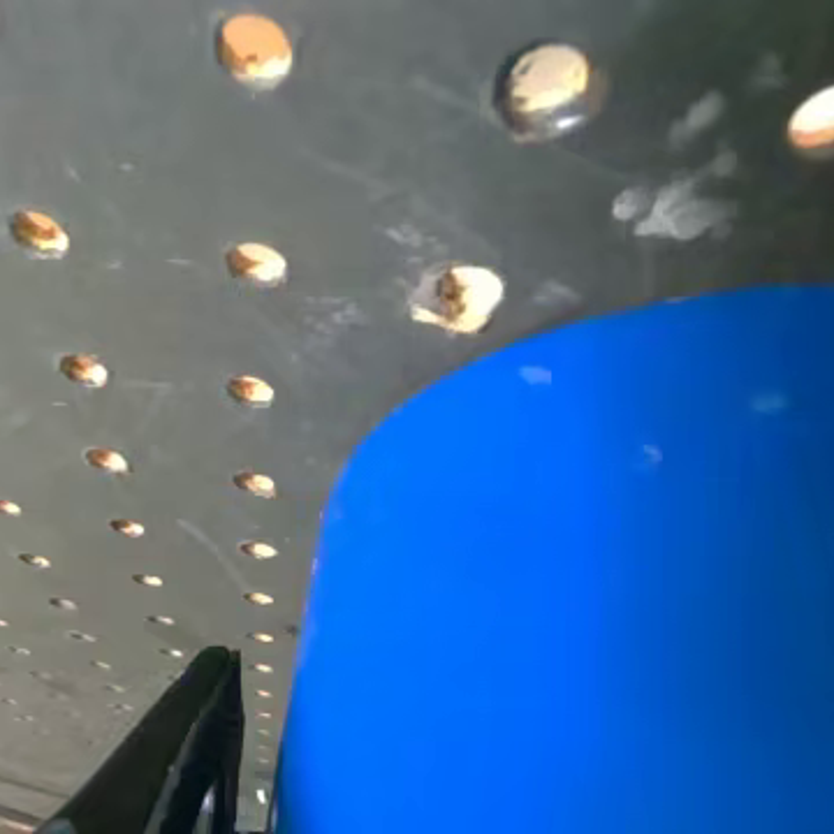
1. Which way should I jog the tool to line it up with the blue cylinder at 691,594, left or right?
right
